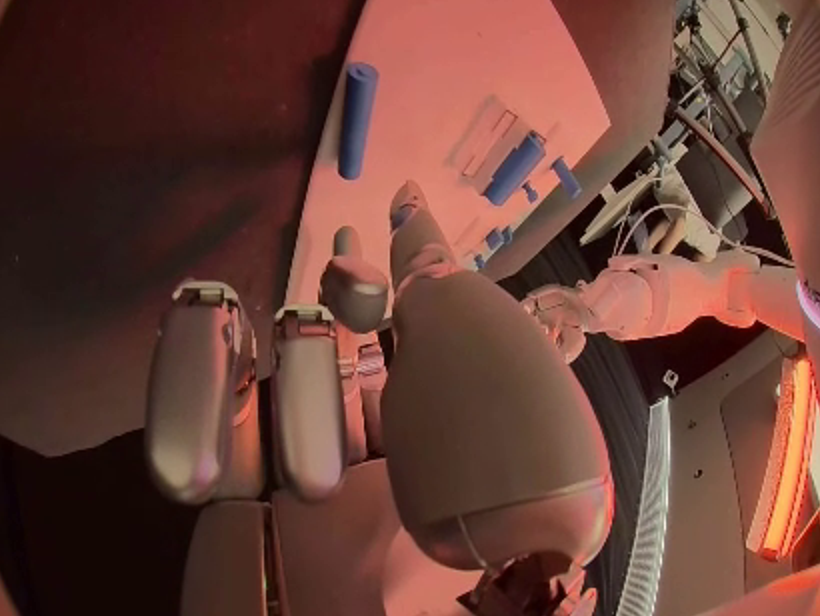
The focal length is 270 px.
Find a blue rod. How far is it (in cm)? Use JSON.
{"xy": [359, 121], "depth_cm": 11.0}
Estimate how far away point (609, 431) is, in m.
1.532
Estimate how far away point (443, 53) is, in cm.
11.7
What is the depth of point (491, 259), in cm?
50.7
